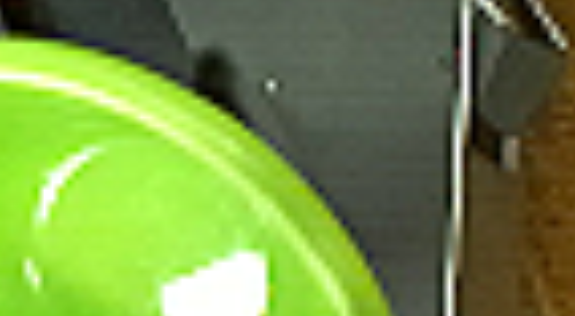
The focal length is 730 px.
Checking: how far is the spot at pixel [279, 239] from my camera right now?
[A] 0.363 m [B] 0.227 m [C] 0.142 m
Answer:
C
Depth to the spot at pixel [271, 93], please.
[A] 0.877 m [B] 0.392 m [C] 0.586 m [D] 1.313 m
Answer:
C
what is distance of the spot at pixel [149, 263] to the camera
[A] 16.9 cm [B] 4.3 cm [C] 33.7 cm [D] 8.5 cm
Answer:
A
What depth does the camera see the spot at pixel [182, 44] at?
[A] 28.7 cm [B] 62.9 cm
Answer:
B
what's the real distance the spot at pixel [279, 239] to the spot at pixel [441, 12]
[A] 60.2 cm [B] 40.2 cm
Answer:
B
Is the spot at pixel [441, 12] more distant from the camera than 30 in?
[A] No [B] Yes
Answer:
A
